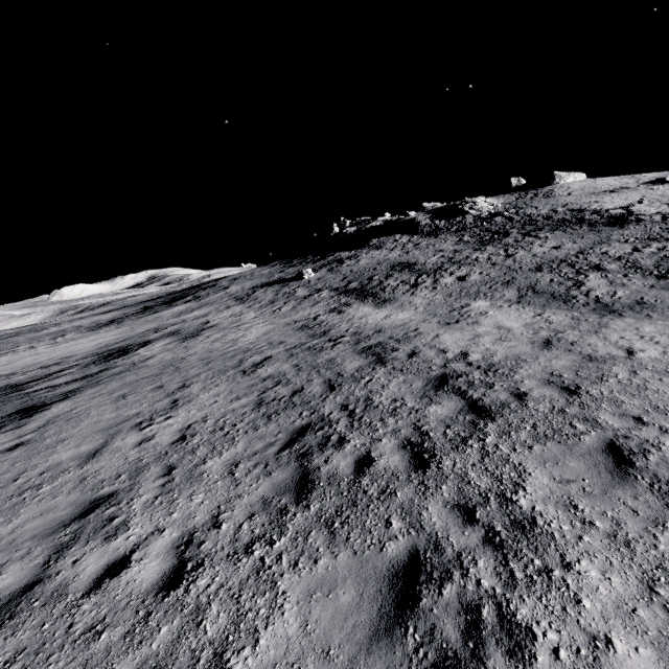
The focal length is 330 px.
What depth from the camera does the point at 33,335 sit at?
1516 inches

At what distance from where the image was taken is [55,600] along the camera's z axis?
4.46m

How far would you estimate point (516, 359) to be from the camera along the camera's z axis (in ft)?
32.0

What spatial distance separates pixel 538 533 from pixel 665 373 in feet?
20.0

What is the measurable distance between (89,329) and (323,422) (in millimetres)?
34479

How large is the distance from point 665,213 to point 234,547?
36.7 m

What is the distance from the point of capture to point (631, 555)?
3.92 m

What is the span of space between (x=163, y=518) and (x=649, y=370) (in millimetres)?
10753

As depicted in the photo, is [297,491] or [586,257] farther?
[586,257]

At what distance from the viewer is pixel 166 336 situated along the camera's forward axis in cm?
2284

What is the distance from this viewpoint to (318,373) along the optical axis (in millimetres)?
11031

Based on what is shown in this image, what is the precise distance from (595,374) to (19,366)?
2884cm

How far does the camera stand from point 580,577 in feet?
12.3

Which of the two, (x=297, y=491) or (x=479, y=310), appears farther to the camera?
(x=479, y=310)

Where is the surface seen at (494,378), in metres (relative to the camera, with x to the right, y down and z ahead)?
(4.19, 1.16, 8.74)

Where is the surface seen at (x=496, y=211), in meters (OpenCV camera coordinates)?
(21.53, -16.37, 44.59)

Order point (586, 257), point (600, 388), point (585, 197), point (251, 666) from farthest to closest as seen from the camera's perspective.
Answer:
point (585, 197) > point (586, 257) > point (600, 388) > point (251, 666)

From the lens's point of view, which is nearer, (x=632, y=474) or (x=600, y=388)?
(x=632, y=474)

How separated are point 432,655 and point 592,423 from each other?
16.9 feet

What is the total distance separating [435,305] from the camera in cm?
1803

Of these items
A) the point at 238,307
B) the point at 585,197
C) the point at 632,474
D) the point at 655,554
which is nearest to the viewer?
the point at 655,554

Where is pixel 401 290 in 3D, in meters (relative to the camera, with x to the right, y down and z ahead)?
(4.62, -3.04, 22.91)

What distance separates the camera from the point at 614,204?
3400 cm
